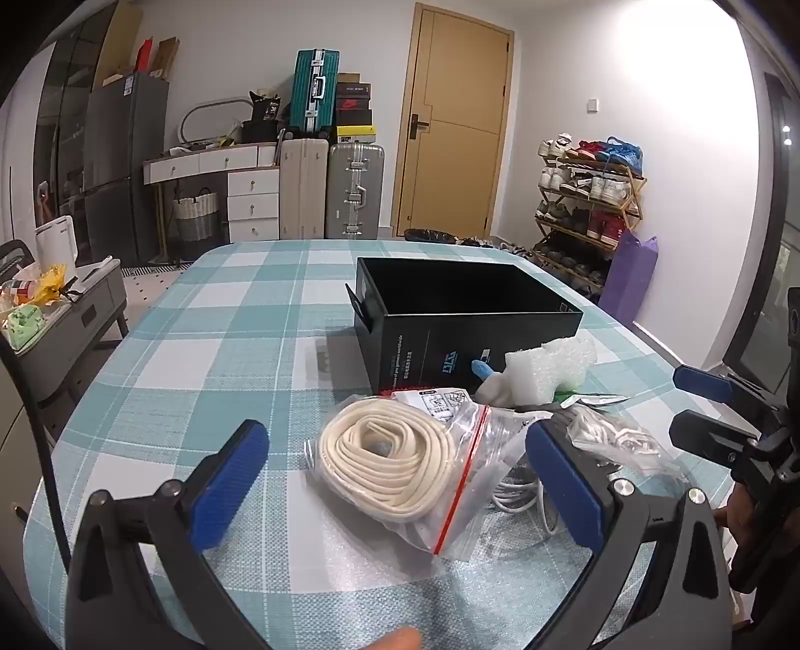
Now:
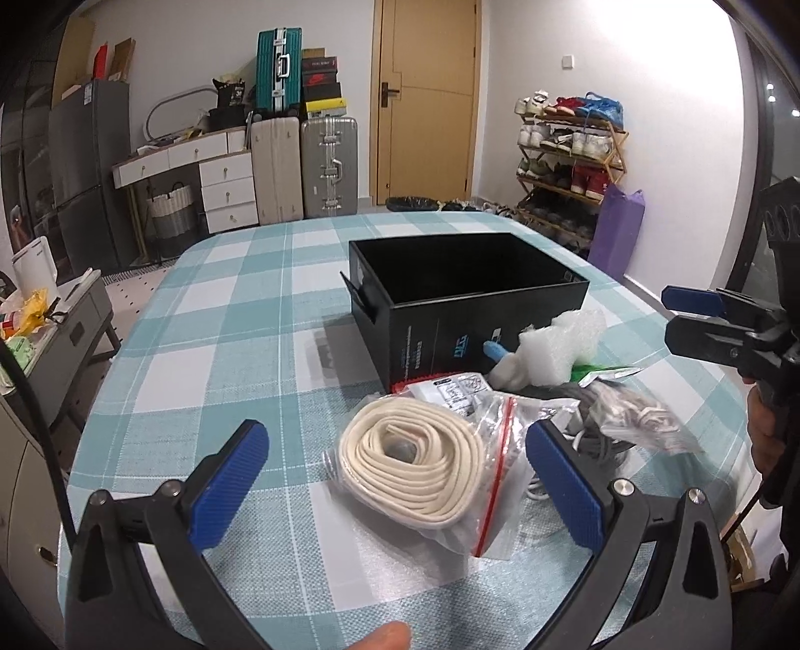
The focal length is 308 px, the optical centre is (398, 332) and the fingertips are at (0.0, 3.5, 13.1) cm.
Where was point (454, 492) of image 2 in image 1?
[420, 487]
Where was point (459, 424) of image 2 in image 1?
[434, 426]
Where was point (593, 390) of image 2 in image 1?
[573, 411]
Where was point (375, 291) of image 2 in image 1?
[375, 304]
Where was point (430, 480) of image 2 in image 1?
[400, 473]
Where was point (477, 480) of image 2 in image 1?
[444, 478]
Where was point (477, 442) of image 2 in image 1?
[448, 442]
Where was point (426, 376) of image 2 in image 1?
[414, 387]
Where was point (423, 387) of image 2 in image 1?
[408, 395]
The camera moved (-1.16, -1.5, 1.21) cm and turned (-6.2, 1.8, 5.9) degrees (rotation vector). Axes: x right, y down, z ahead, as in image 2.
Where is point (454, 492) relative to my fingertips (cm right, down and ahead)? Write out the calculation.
In image 1: (420, 487)
Lens distortion: too large to triangulate
Depth by eye ≈ 11.5 cm
Right of the camera ≈ 2.3 cm
Down from the camera ≈ 6.7 cm
From the fingertips = (right, down, depth) - fingertips = (2.3, 6.7, 11.5) - (0.0, 3.5, 13.1) = (2.3, 3.2, -1.6) cm
Would the fingertips close on that exact spot? no
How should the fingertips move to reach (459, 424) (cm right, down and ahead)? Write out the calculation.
In image 1: (434, 426)
Lens distortion: small
Without the rotation = (434, 426) rotated by (6.2, -1.8, -5.9) degrees = (431, 387)
Shift in y = 387 - 424 = -37 px
Pixels from centre = 387 - 332 = 55 px
Depth = (focal length * move down - pixels from centre * move ahead) / shift = (308 * (-1.5) - 55 * 1.21) / (-37) = (-462 - 66.55) / (-37) = -528.55 / (-37) = 14.3 cm
Right of the camera ≈ 3.0 cm
Down from the camera ≈ 4.5 cm
From the fingertips = (right, down, depth) - fingertips = (3.0, 4.5, 14.3) - (0.0, 3.5, 13.1) = (3.0, 1.0, 1.2) cm
Would the fingertips close on that exact spot? maybe
